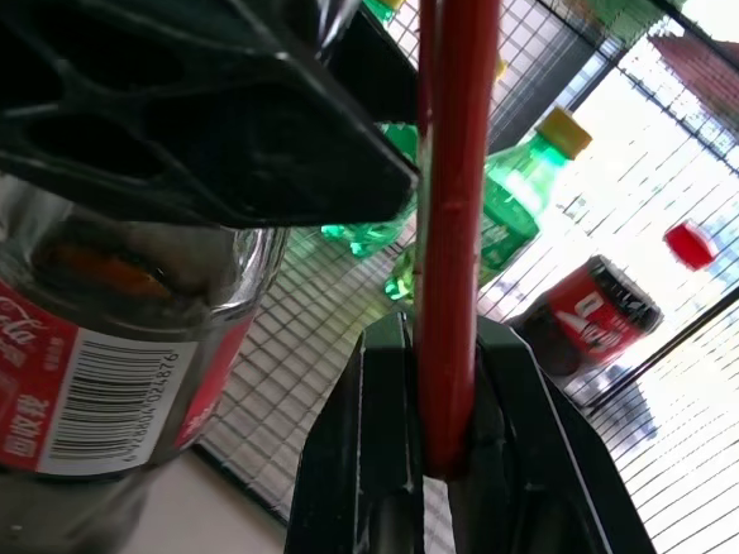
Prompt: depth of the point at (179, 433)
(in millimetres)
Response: ~114 mm.

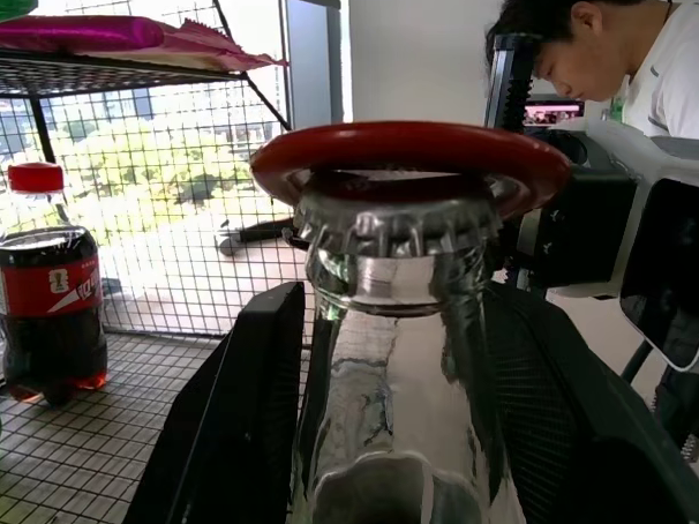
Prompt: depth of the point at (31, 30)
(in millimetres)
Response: ~156 mm.

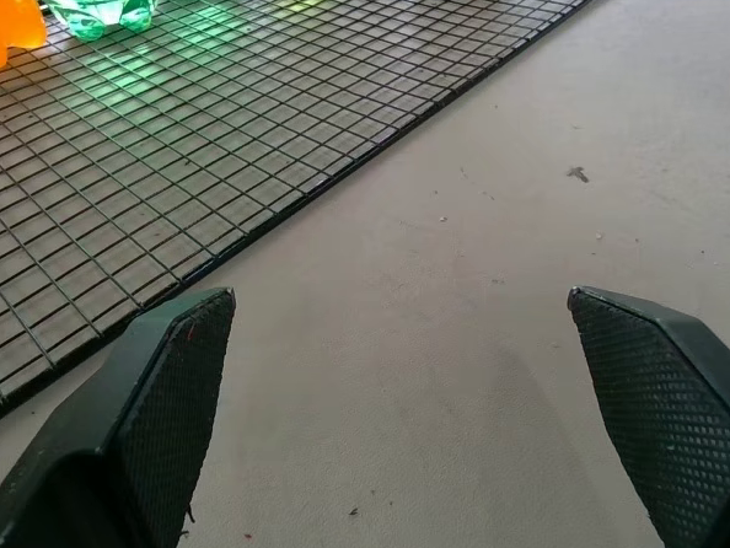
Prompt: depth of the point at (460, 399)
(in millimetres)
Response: ~123 mm.

